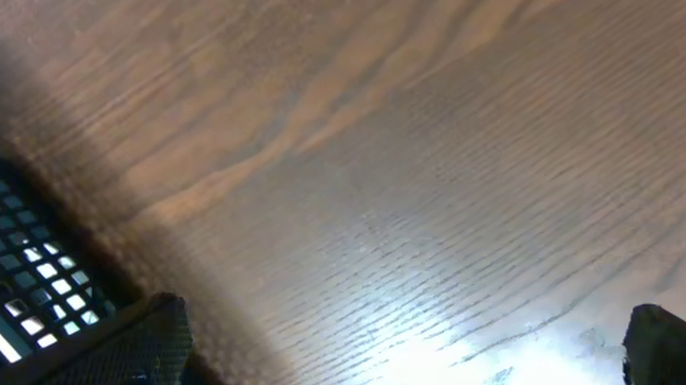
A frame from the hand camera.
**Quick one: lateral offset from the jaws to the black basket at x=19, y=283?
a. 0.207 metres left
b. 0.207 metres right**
a

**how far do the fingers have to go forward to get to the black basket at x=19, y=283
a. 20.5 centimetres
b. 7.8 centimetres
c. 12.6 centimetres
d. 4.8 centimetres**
c

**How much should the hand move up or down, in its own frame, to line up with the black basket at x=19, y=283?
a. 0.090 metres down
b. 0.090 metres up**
a

